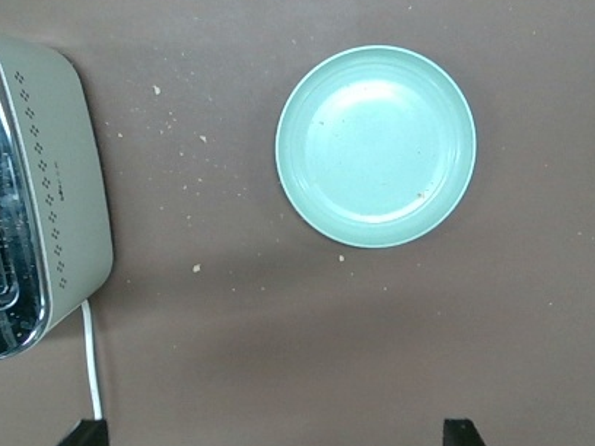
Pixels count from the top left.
(1) Depth to the surface at <382, 427>, please. [metres]
Solution: ~0.631 m.
(2) Distance of the surface at <457, 225> from the lens in metres?
Solution: ~0.592 m.
(3) The surface at <327, 303> from the surface at <382, 427>, distance in metres?
Solution: ~0.159 m.
